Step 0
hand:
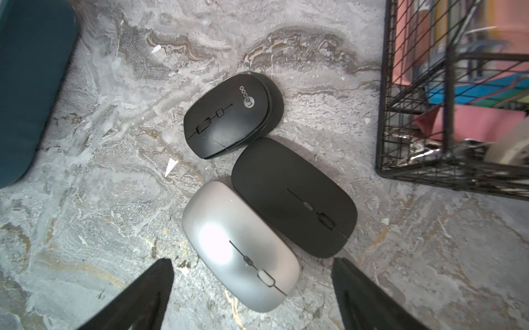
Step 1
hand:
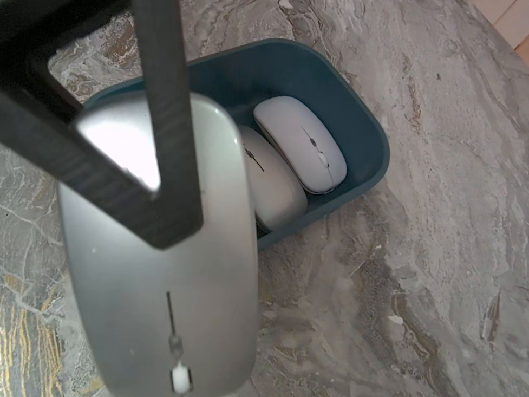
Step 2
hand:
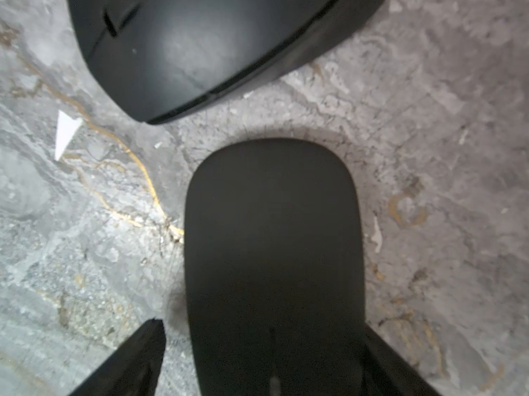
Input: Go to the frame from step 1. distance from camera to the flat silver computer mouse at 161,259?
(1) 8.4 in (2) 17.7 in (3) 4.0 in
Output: (3)
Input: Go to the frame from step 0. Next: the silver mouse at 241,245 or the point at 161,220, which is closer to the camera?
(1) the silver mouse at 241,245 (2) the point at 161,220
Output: (1)
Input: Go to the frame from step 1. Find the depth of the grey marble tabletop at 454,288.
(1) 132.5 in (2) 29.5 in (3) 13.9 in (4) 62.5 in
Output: (3)
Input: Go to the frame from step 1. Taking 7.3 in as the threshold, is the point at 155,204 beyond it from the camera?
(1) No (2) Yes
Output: (1)
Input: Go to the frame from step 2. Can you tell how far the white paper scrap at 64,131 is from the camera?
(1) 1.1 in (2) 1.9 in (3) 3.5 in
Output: (3)
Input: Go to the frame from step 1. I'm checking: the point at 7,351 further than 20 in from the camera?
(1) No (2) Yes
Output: (1)
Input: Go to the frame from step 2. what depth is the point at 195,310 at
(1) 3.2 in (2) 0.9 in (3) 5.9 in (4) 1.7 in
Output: (1)
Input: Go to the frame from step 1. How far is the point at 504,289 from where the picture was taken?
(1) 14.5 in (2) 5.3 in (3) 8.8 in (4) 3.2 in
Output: (1)
